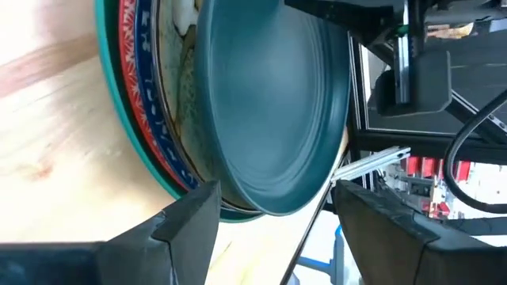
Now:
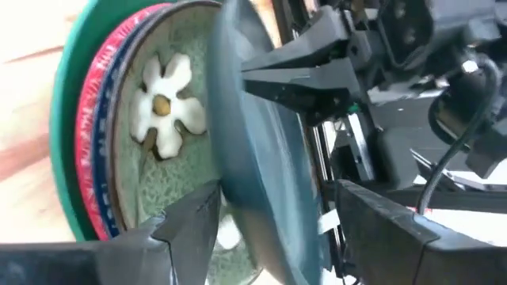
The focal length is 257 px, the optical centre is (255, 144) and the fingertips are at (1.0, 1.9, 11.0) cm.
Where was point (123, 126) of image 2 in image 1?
[166, 7]
